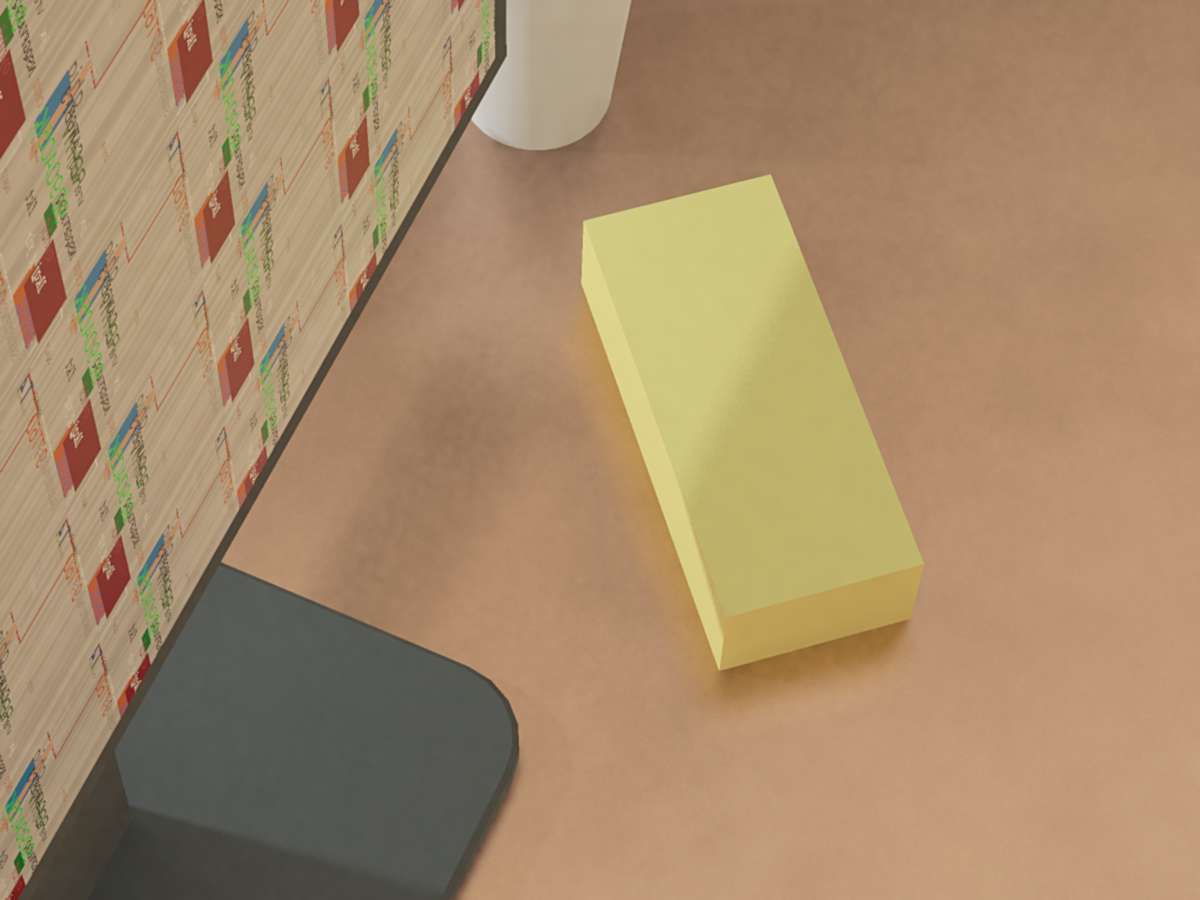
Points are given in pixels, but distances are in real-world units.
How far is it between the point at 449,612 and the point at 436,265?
0.391ft

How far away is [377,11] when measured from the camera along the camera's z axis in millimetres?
822

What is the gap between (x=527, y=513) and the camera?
0.99 metres

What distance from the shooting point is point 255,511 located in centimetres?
98.9

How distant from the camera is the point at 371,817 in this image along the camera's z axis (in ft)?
3.06

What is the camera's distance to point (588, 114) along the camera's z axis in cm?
104.3

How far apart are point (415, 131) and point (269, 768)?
0.19m

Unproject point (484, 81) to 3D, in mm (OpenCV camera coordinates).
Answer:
(-33, -105, 947)

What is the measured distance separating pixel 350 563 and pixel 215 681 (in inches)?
2.26

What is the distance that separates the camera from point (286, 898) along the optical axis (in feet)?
3.02

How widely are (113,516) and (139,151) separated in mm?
112

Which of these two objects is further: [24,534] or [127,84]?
[24,534]

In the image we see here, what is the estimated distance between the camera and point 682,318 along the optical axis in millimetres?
982

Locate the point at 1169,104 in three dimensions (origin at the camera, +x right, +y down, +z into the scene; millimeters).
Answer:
(182, -111, 1066)

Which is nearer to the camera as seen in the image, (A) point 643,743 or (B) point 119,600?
(B) point 119,600

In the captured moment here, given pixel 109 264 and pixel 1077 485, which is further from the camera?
pixel 1077 485

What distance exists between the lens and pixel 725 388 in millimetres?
971

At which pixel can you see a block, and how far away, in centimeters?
(748,422), 96.6 centimeters
